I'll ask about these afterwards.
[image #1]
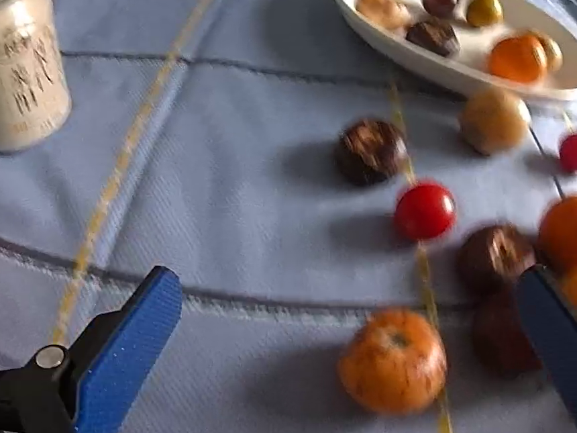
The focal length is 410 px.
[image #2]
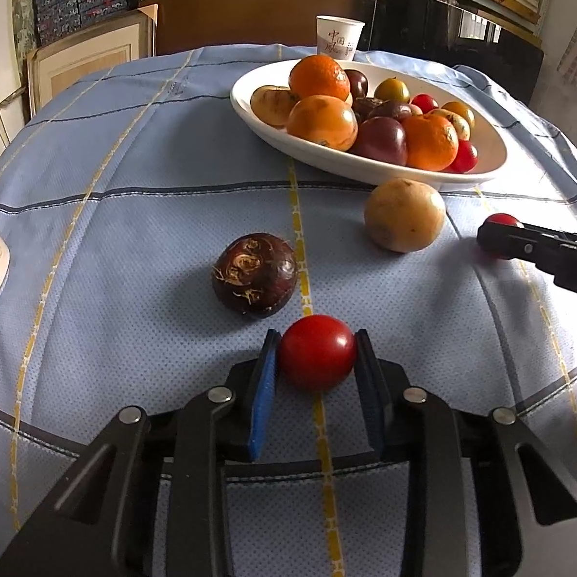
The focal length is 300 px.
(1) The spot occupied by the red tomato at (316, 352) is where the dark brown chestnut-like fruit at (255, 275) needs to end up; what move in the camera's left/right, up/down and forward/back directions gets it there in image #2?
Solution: right by 26 millimetres, down by 27 millimetres, back by 21 millimetres
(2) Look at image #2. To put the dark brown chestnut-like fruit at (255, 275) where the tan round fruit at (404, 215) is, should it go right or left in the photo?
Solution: right
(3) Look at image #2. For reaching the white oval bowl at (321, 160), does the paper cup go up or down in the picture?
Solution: down
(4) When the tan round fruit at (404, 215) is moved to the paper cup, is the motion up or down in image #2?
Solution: up
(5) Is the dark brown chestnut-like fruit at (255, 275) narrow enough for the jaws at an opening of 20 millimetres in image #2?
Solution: no
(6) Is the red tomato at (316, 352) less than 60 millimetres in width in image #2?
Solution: yes
